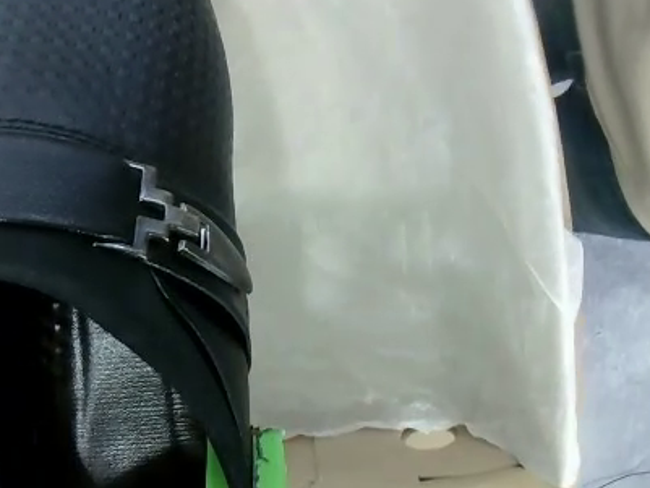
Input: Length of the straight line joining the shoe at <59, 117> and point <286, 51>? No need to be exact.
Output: 8 inches.
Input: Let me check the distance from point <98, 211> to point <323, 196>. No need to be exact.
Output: 9 inches.
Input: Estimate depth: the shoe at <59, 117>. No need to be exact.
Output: 4 inches.
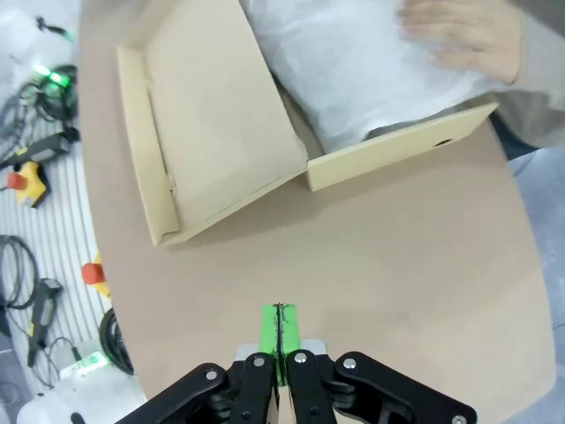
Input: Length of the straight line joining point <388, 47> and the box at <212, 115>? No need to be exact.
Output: 8 inches.
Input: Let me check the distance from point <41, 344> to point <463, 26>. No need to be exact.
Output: 37 inches.
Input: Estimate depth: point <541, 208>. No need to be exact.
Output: 45 inches.
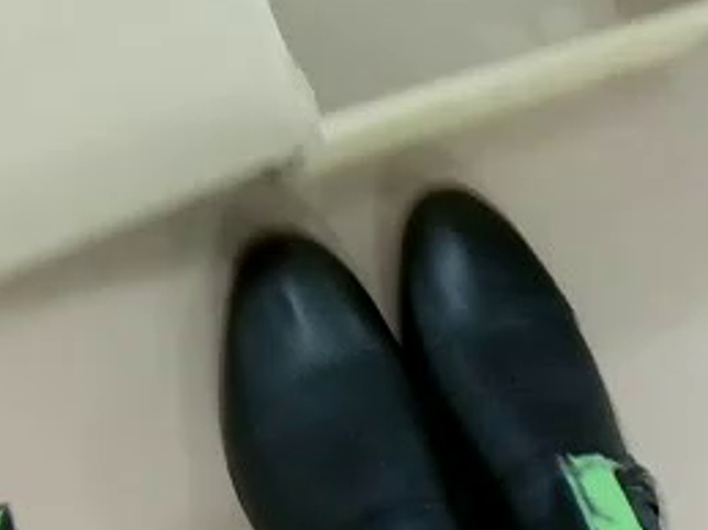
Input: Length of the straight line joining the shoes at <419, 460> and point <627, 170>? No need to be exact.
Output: 8 inches.
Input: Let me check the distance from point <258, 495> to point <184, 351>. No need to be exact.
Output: 3 inches.
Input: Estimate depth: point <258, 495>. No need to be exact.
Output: 17 inches.
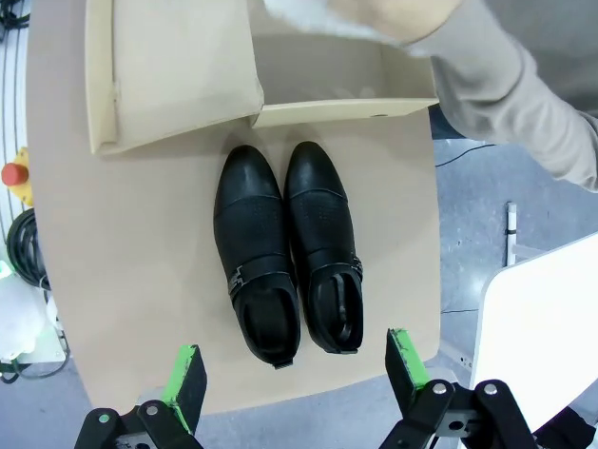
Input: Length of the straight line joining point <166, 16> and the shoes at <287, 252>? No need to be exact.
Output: 13 inches.
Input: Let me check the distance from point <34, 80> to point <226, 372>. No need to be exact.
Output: 20 inches.
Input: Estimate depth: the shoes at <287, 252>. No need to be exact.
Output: 16 inches.
